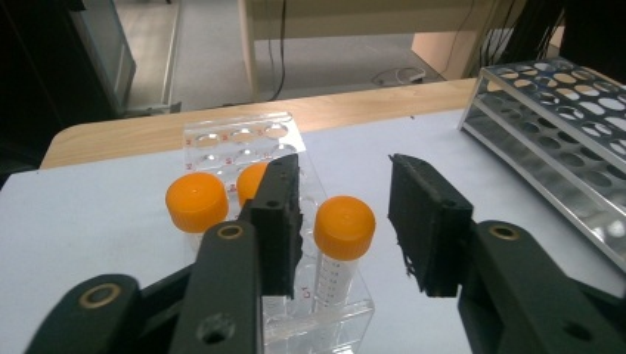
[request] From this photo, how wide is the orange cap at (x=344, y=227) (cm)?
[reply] 2.0
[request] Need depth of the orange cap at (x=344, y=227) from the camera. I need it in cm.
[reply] 10.6
